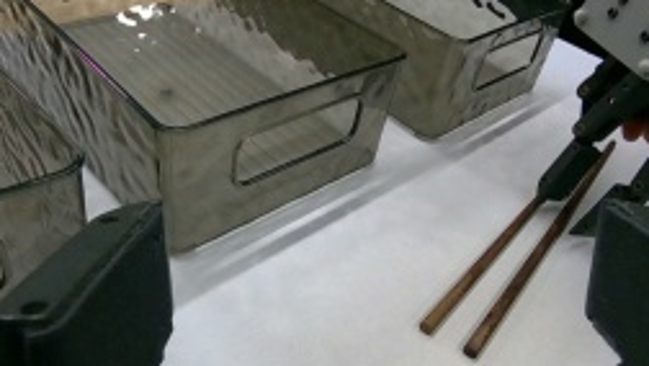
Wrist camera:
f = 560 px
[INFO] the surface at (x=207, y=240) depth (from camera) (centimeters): 27.8
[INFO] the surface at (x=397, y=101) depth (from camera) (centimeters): 38.9
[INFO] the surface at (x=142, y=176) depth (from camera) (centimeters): 25.5
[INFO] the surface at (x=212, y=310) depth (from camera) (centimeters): 25.1
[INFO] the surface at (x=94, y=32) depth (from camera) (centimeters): 42.5
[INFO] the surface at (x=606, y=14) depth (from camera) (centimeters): 26.8
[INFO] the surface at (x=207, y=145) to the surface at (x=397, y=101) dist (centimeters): 18.7
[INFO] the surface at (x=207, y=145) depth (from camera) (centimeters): 23.7
